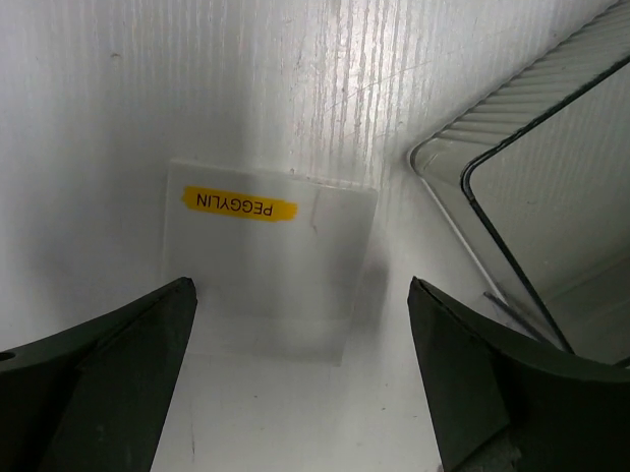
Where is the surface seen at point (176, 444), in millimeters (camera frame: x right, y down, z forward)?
(-66, 99, 187)

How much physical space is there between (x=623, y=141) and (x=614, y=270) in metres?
0.057

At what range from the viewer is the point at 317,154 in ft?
0.499

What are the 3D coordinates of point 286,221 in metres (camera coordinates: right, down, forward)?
(-0.011, -0.006, 0.158)

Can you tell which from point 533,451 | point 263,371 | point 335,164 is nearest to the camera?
point 533,451

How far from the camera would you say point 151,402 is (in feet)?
0.365

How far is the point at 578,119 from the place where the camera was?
0.513 feet

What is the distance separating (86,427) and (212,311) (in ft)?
0.289

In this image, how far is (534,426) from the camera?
6.4 centimetres

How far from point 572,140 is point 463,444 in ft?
0.423

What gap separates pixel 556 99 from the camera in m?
0.103

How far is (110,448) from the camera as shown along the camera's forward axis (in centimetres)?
8.9

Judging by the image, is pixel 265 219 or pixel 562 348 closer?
pixel 562 348

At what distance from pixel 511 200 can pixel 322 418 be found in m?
0.131

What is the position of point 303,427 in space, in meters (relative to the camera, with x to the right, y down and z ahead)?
(-0.005, 0.093, 0.190)

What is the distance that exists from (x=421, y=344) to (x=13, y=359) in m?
0.109

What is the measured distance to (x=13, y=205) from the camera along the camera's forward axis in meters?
0.148

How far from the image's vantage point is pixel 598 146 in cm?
16.0

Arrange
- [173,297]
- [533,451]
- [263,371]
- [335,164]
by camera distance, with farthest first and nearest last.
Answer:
[263,371] > [335,164] > [173,297] > [533,451]

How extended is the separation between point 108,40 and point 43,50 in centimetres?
2.2

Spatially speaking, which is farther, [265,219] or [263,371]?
[263,371]

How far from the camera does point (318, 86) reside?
0.475ft

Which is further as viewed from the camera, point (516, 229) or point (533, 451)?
point (516, 229)
